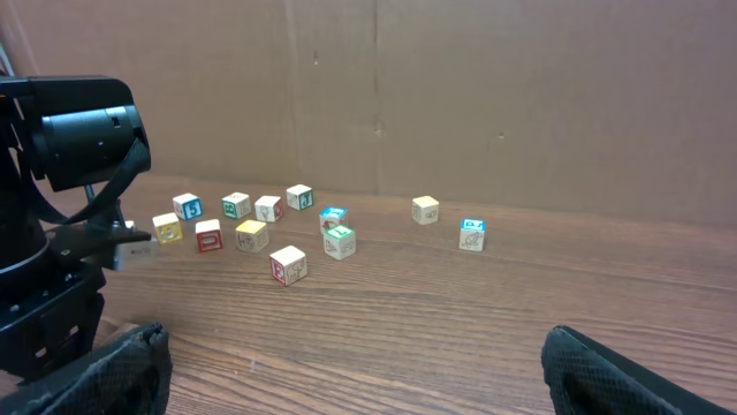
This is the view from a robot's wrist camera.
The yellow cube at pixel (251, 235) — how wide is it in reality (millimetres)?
39

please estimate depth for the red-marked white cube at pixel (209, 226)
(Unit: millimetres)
491

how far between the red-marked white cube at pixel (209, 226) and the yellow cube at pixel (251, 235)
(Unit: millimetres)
63

